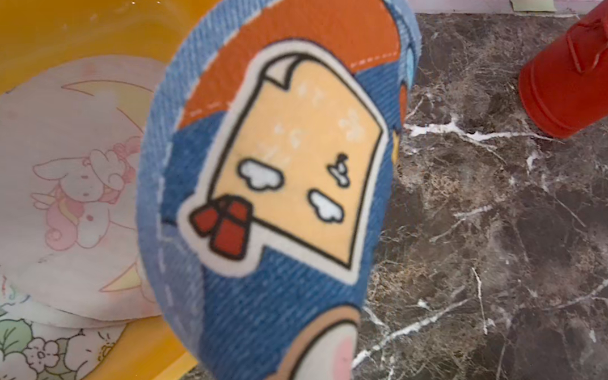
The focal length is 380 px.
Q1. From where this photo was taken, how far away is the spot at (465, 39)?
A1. The camera is 43.0 cm from the spot at (465, 39).

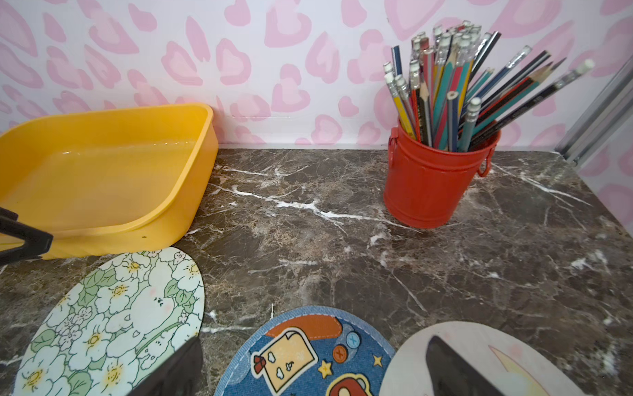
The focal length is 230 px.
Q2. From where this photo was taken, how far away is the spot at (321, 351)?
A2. The camera is 21.9 cm from the spot at (321, 351).

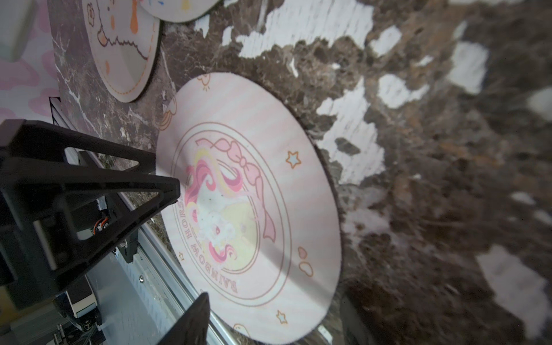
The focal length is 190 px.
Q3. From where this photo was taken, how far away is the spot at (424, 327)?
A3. The camera is 7.9 cm from the spot at (424, 327).

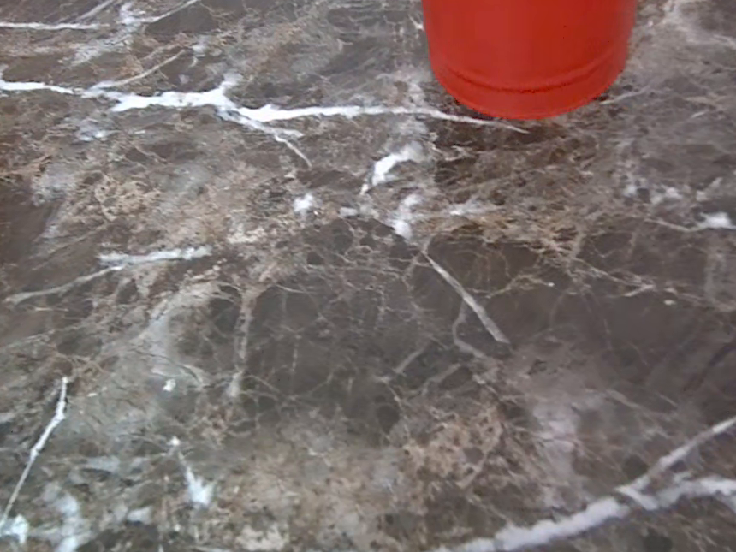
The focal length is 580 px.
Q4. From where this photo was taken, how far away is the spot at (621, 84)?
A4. The camera is 23.5 cm from the spot at (621, 84).

